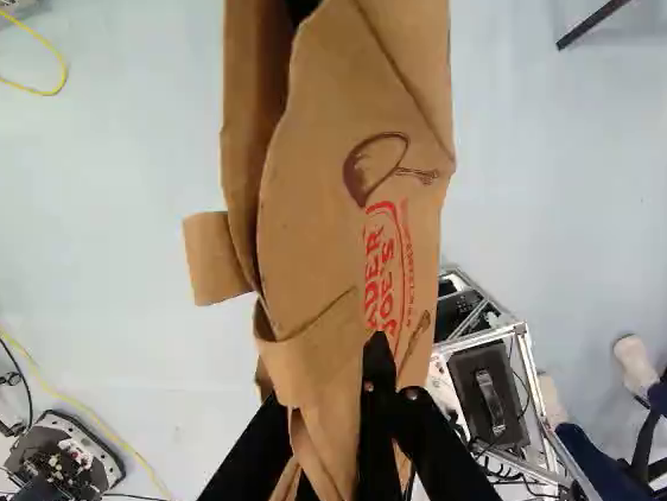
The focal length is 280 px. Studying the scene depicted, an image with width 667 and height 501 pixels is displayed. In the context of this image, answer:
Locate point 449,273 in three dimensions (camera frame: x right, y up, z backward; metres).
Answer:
(0.428, -0.088, -1.030)

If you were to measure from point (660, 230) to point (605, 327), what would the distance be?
40.2 centimetres

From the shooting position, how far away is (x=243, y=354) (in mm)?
1301

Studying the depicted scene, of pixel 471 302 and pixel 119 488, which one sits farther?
pixel 119 488

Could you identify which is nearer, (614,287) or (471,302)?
(471,302)

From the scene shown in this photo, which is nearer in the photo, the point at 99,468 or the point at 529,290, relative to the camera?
the point at 529,290

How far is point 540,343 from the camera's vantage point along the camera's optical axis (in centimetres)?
108.9

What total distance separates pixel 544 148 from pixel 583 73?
0.251 m

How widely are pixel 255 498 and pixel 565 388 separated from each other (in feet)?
5.012

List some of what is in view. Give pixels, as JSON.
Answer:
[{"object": "bag", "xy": [325, 157]}]

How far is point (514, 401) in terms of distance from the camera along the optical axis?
0.614m

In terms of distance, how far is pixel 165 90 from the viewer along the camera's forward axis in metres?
1.108

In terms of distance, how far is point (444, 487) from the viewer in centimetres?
8.7

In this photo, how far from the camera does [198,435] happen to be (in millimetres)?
1432

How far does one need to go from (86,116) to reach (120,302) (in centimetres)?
76.9

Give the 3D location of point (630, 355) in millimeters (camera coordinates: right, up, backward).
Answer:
(1166, -410, -1004)

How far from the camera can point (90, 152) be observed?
3.917ft

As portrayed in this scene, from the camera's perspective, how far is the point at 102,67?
44.07 inches
